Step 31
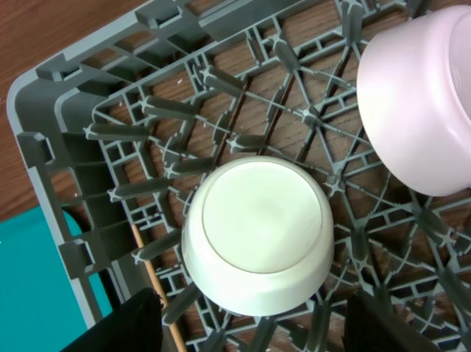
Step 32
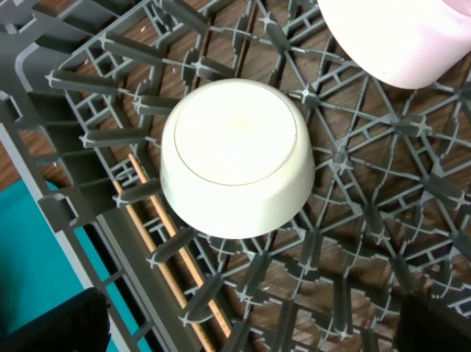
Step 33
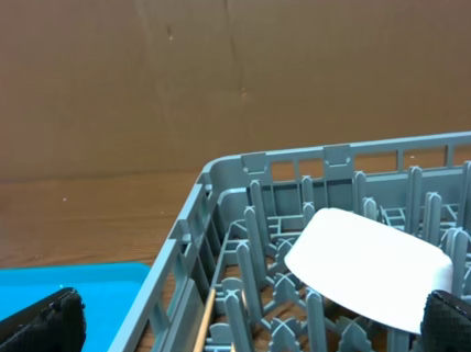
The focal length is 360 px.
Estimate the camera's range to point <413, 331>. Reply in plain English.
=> Roughly 20 cm from the viewpoint.
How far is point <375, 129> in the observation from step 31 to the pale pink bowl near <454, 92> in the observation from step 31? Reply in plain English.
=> Roughly 4 cm.
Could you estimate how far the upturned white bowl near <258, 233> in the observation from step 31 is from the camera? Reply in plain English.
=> Estimated at 23 cm.
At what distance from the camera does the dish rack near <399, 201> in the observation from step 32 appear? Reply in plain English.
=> The depth is 29 cm.
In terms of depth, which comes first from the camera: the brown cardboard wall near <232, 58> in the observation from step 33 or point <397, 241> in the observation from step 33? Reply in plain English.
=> Point <397, 241> in the observation from step 33 is closest.
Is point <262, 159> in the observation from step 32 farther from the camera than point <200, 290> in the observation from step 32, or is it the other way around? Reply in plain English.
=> Point <200, 290> in the observation from step 32 lies farther out.
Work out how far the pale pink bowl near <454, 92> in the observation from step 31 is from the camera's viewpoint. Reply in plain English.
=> Around 17 cm.
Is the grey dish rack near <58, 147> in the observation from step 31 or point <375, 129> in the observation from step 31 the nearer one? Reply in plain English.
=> The nearer one is point <375, 129> in the observation from step 31.
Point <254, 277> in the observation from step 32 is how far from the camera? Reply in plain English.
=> That's 28 cm.
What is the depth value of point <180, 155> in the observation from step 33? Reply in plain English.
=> I'd say 67 cm.
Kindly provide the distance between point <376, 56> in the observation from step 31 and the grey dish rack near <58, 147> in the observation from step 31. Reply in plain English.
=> The distance is about 27 cm.
